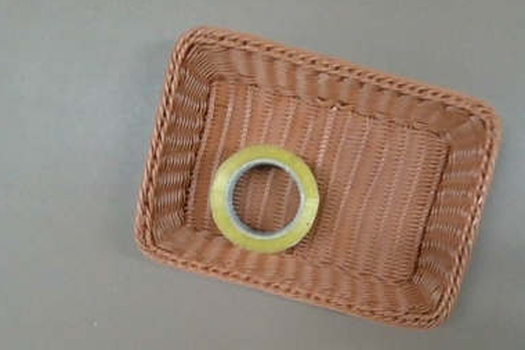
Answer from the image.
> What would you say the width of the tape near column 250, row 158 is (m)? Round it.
0.12 meters.
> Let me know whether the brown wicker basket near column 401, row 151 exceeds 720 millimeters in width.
No.
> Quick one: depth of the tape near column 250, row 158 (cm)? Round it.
57 centimeters.
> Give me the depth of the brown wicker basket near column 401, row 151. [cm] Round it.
60 centimeters.
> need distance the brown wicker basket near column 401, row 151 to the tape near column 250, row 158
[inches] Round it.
7 inches.
